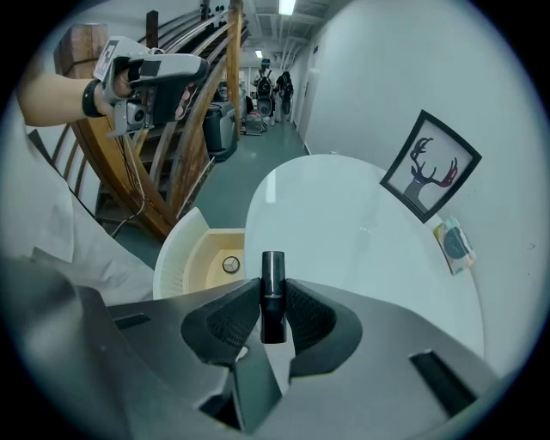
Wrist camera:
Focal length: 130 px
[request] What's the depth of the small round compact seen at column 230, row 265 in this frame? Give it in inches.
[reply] About 14in from the camera.
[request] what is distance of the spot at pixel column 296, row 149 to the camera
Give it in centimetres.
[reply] Around 207cm.
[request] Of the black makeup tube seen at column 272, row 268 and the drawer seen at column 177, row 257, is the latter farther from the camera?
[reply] Yes.
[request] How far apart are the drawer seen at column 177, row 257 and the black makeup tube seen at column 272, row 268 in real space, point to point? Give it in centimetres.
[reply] ~23cm
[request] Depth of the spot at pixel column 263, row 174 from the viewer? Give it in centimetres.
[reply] It's 153cm away.
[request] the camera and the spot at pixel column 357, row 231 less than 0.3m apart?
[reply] Yes.
